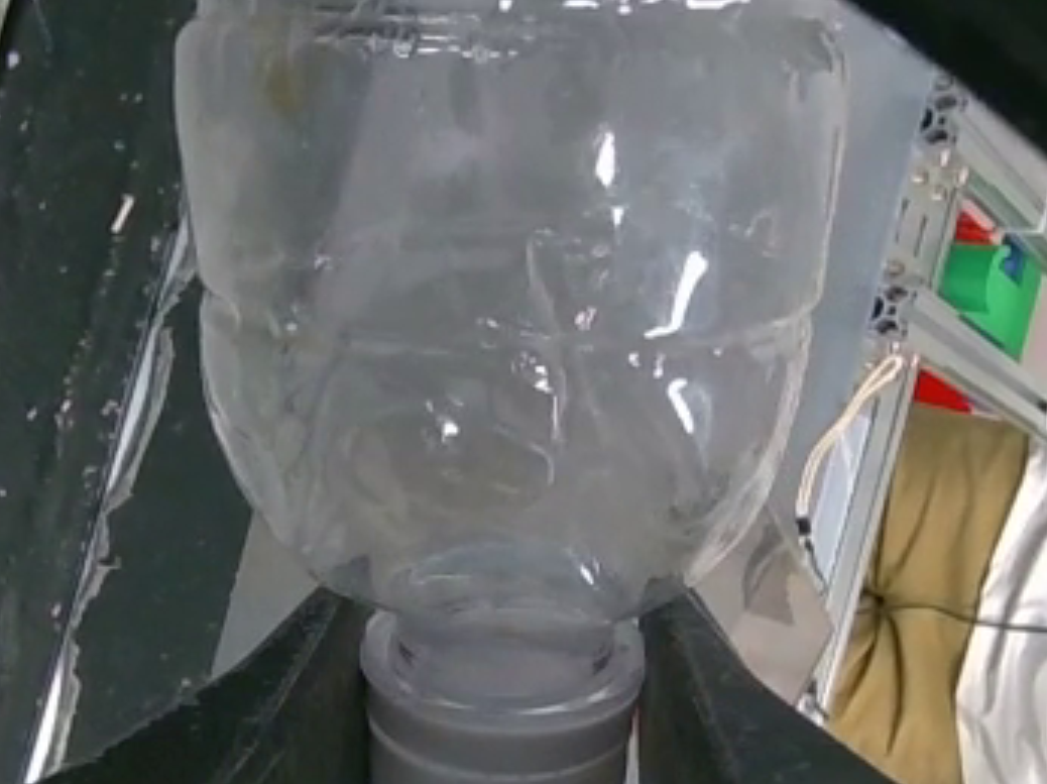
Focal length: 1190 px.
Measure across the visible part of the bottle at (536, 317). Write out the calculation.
Actual span ~ 5.5 cm
Edge pixels: (204, 317), (806, 317)
Span in the image = 806 - 204 = 602 px
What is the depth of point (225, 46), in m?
0.099
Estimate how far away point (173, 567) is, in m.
0.387
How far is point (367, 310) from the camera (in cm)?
9.9
